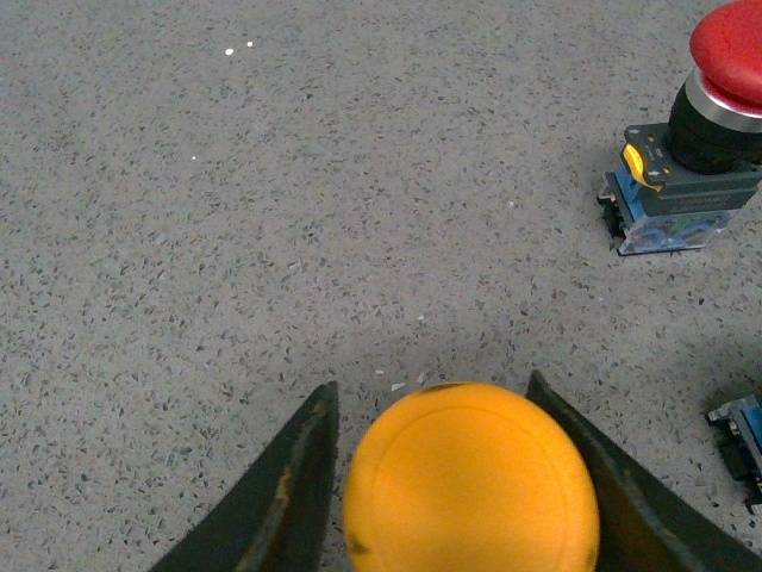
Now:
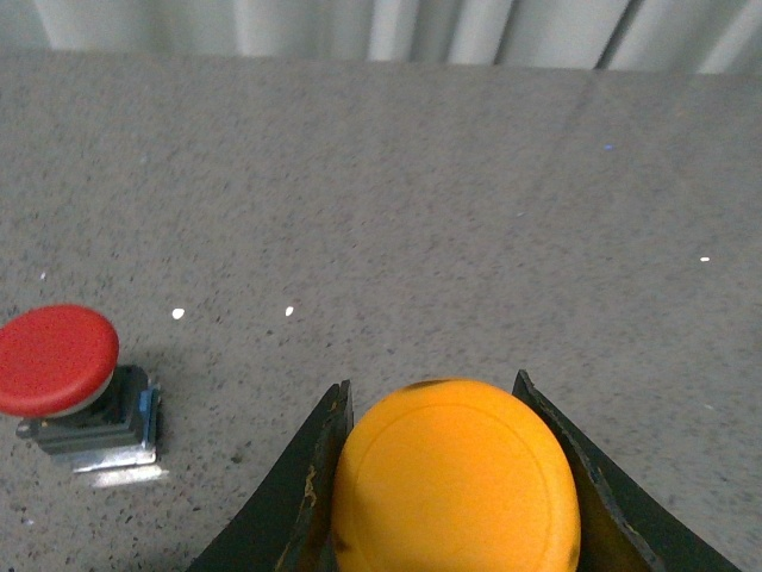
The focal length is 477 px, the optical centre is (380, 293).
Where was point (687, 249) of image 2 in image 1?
out of view
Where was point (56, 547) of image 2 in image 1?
[644, 318]
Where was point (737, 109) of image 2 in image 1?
out of view
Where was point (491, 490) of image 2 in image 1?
moved
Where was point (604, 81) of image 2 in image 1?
out of view
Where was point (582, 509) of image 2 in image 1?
on the gripper
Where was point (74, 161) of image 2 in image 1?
out of view
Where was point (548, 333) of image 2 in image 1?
out of view
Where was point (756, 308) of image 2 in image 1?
out of view
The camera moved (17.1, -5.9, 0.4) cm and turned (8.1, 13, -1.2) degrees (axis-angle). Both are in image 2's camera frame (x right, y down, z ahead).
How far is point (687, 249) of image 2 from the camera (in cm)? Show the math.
In image 1: out of view, so can't triangulate
Depth ≈ 32.8 cm
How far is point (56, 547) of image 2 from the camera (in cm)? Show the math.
In image 1: (644, 318)
Lens distortion: small
With the camera's turn undone = (644, 318) rotated by (-8.1, -13, 1.2) degrees = (518, 385)
Shift in x = 518 - 56 = 462 px
Pixels from centre = 518 - 380 = 138 px
Depth = (focal length × move right - pixels from centre × move ahead) / shift = (477 × 17.1 - 138 × 0.4) / 462 = (8156.7 - 55.2) / 462 = 8101.5 / 462 = 17.5 cm
